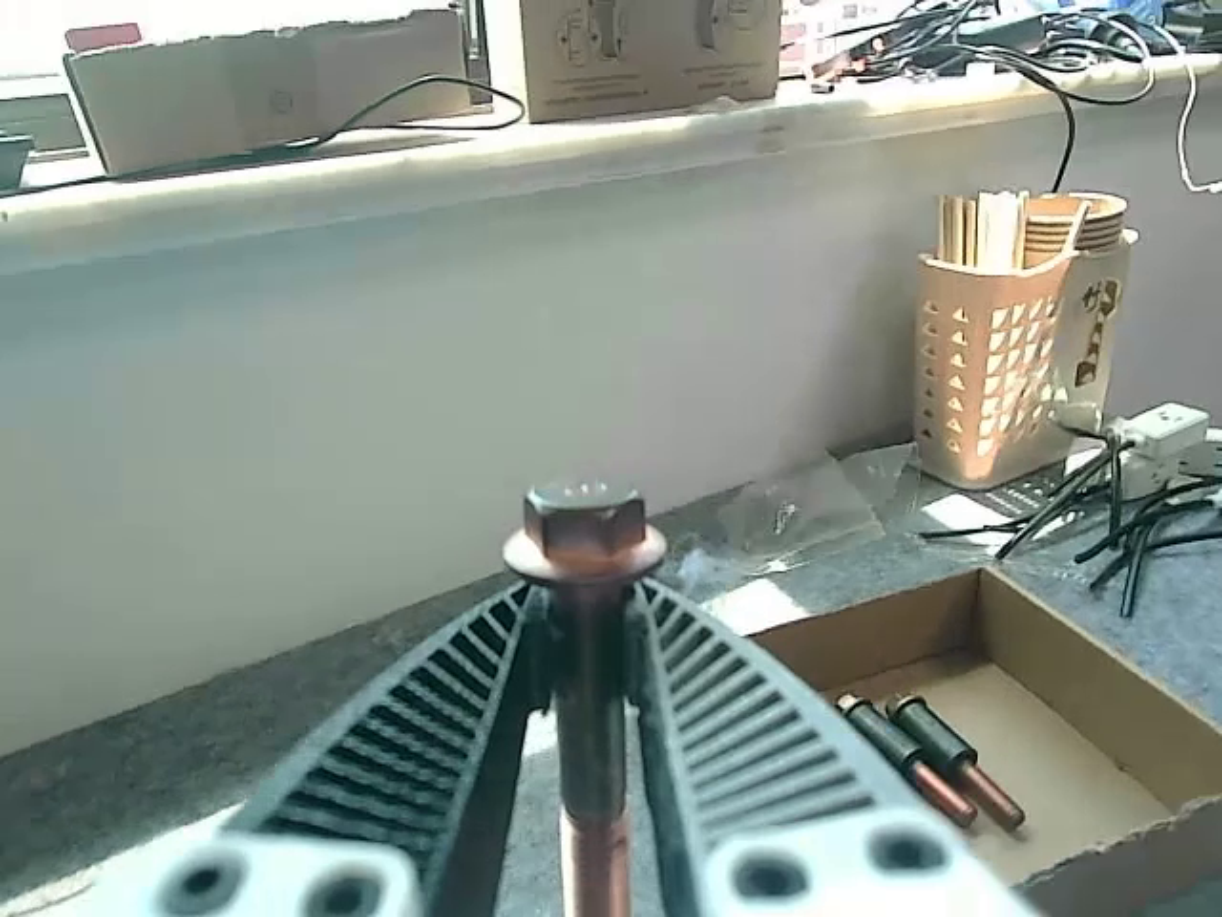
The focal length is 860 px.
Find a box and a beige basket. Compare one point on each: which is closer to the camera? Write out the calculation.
Box: pixel (176, 104), depth ~ 42.6 cm
Beige basket: pixel (1012, 344), depth ~ 61.4 cm
Depths: 42.6 < 61.4
Answer: box
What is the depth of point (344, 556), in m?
0.526
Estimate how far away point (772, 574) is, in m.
0.554
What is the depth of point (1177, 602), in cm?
49.2
